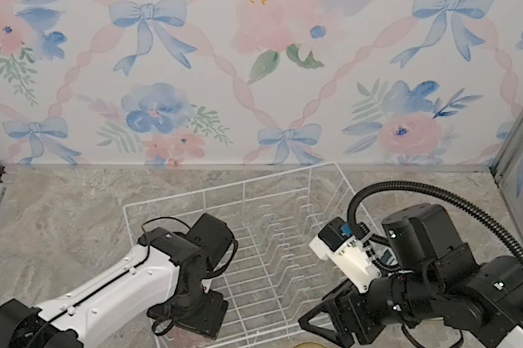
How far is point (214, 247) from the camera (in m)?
0.745
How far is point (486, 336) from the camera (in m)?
0.511
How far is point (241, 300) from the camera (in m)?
1.006
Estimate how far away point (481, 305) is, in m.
0.500
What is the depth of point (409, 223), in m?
0.564
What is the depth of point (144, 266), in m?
0.606
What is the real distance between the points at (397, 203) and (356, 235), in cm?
59.2
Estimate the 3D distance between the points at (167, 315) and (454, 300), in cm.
42.8
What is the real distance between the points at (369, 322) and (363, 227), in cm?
11.4
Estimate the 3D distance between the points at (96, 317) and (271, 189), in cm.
73.4
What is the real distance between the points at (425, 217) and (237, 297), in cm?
50.3
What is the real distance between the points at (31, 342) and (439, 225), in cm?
42.0
